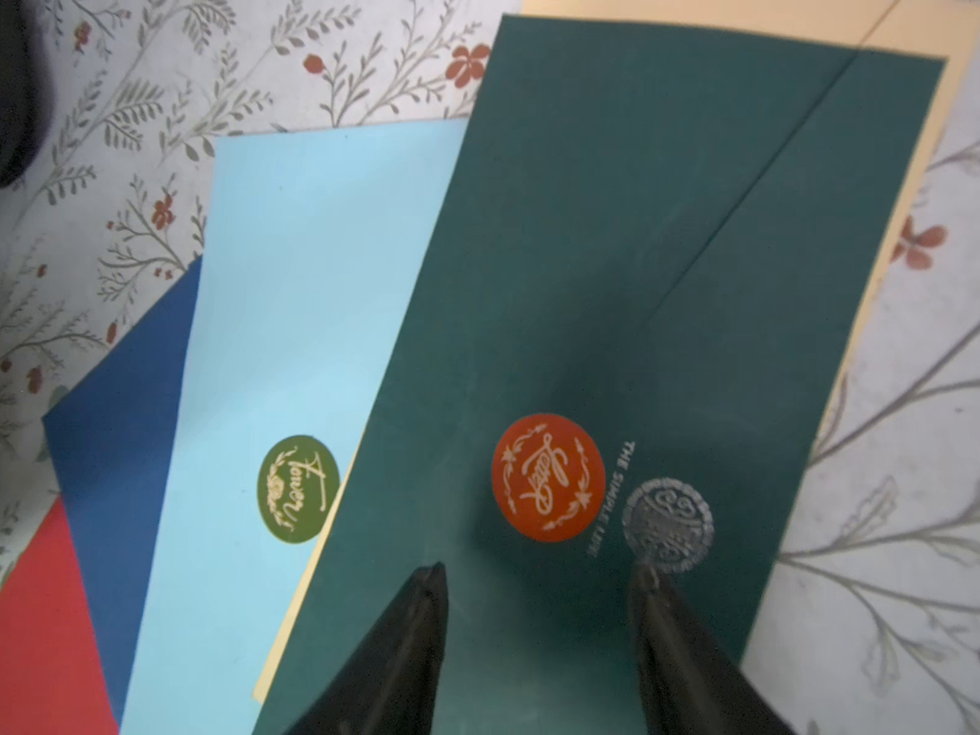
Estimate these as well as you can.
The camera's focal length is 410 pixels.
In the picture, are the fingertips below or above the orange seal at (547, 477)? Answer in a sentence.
The fingertips appear below the orange seal at (547, 477) in the picture.

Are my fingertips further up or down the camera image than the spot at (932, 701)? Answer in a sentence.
In the camera image, the fingertips appear further up.

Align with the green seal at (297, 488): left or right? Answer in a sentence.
From the hand's current position, the green seal at (297, 488) is to the left.

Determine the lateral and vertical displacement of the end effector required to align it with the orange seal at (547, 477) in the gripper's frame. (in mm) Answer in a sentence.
Aligning the claw with the orange seal at (547, 477) in the tool frame takes 2 mm right and 13 mm up.

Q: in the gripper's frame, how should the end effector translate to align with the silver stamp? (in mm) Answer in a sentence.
You point straight at the silver stamp after moving 31 mm right and 9 mm up.

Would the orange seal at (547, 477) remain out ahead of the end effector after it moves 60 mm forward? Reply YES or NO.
NO

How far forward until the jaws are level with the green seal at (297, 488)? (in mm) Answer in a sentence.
The approach depth from the fingertips to the green seal at (297, 488) is about 39 mm.

